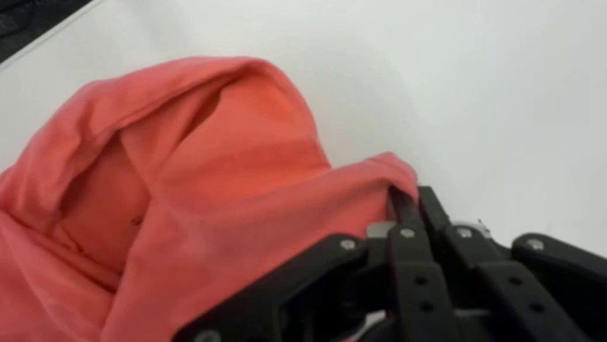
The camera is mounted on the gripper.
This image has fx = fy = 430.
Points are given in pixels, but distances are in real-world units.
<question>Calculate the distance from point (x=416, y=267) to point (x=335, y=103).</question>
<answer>16.3 centimeters.</answer>
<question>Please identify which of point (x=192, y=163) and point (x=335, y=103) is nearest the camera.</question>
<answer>Point (x=192, y=163).</answer>
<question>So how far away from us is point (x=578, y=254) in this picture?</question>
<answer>11.1 centimeters.</answer>
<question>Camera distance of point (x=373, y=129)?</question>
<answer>25.9 centimeters.</answer>
